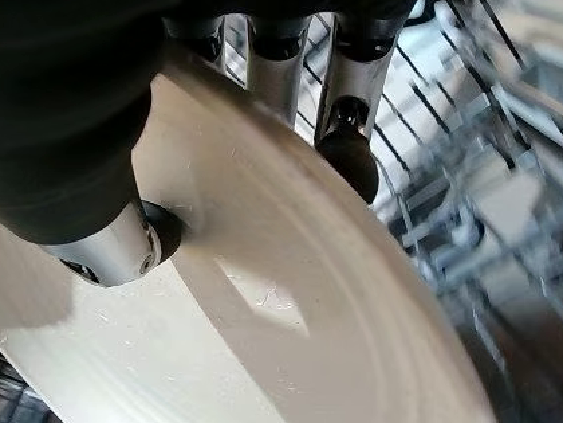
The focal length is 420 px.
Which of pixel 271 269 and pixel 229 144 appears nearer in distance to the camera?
pixel 229 144

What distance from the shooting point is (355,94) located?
13.0 centimetres

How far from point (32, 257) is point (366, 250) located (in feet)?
0.515

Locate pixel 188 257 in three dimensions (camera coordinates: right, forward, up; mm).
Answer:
(-32, 142, -15)

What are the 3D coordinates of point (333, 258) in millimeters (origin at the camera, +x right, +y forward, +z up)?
(10, 86, -9)

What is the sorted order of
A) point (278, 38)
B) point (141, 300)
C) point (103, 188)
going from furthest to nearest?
point (141, 300) > point (278, 38) > point (103, 188)

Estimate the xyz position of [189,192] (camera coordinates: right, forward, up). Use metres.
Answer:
(-0.028, 0.129, 0.006)

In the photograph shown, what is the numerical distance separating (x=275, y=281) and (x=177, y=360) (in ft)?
0.268

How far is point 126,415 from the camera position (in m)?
0.199

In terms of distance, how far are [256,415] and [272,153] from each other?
0.133 meters

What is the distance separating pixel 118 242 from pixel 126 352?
0.391 feet

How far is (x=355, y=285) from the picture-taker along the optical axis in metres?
0.088

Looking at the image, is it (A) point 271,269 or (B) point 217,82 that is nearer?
(B) point 217,82

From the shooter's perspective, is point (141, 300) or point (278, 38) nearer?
point (278, 38)

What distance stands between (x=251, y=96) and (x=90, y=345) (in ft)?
0.554

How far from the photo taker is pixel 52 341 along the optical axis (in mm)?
191

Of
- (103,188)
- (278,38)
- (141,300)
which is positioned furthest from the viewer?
(141,300)

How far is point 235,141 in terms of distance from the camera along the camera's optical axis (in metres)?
0.075

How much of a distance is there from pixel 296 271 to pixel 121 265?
0.044 metres

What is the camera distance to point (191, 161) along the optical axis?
10.6 centimetres

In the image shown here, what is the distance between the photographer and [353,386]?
121mm

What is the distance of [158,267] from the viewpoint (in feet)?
0.491

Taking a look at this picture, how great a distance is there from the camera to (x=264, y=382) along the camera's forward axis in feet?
0.516
